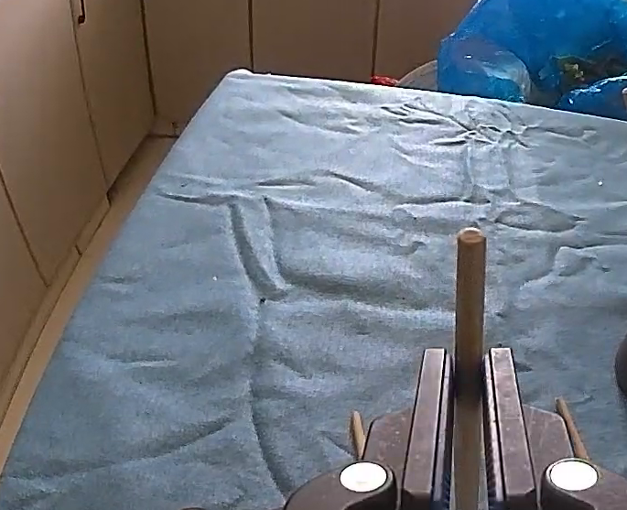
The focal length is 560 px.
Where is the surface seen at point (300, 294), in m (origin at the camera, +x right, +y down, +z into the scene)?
(-0.010, 0.028, 0.404)

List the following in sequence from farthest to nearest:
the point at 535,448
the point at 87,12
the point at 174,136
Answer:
the point at 174,136, the point at 87,12, the point at 535,448

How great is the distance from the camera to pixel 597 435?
1.013 ft

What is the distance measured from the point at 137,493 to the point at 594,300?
13.66 inches

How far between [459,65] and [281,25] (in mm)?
914

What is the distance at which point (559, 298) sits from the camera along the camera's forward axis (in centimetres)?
39.2

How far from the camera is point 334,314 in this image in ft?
1.28

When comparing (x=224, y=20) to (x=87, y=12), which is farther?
(x=224, y=20)

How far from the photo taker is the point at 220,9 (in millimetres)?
1520

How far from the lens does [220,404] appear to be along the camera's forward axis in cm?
34.1

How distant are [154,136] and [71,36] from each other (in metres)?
0.66

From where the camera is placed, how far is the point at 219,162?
0.52 meters

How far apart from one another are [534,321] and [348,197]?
191mm

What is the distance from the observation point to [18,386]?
118.5 cm

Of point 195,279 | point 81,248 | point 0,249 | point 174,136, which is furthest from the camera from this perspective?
point 174,136

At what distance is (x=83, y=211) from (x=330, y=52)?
825 mm

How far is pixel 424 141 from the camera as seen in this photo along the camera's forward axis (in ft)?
1.79

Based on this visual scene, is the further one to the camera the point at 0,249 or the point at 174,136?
the point at 174,136

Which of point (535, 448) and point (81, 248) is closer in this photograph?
point (535, 448)

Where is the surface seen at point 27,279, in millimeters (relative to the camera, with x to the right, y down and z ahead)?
(-692, 66, 1217)

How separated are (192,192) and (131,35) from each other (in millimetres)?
1277

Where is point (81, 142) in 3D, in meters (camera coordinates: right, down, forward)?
(-0.630, -0.278, 1.389)

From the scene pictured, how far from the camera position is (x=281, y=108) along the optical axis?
1.937 feet
